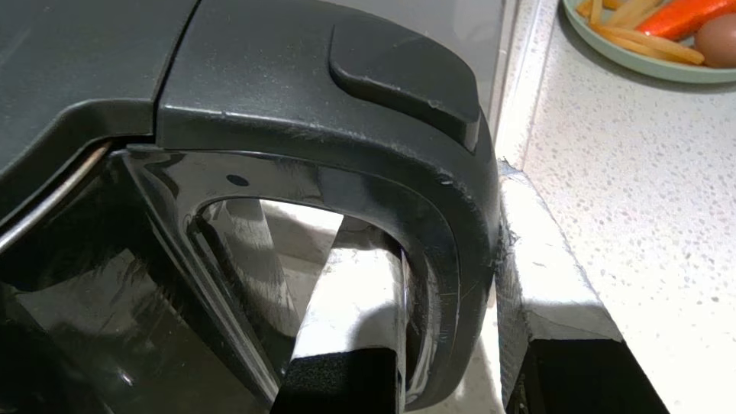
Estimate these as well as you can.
Guess how far point column 434, row 250 is from the lens.
A. 5.6 centimeters
B. 2.1 centimeters
C. 3.4 centimeters
D. 9.2 centimeters
D
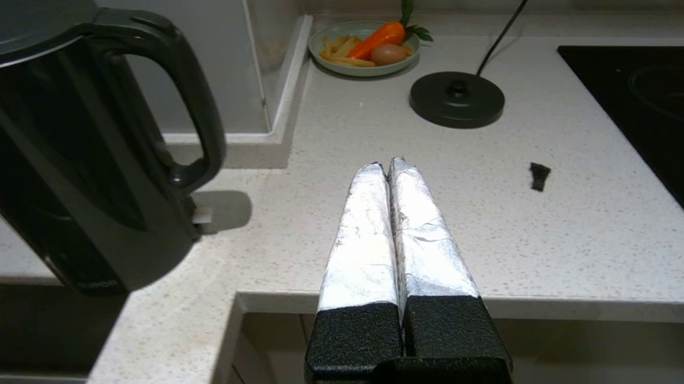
Guess how far point column 468, row 191 is from the lens.
A. 45.0 centimeters
B. 91.8 centimeters
A
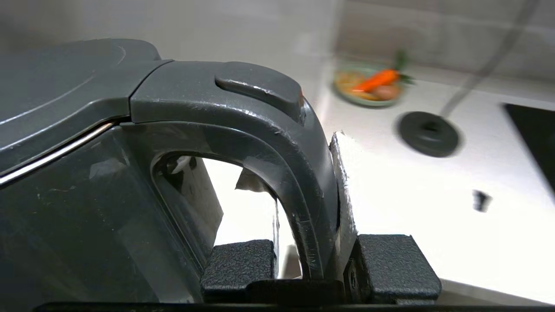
Guess how far point column 514, row 45 is from the lens.
A. 48.1 centimeters
B. 70.3 centimeters
C. 22.5 centimeters
D. 32.9 centimeters
B
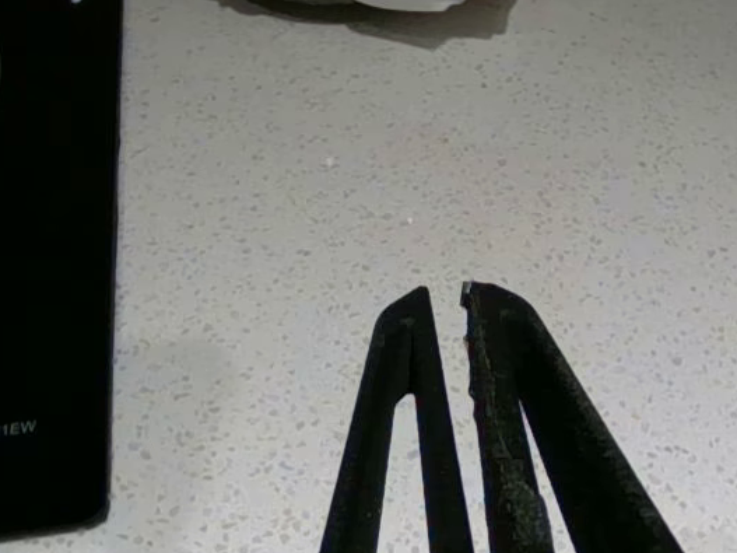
Guess how far point column 329, row 207 is from the lens.
A. 77.6 centimeters
B. 41.1 centimeters
C. 11.5 centimeters
D. 21.8 centimeters
B
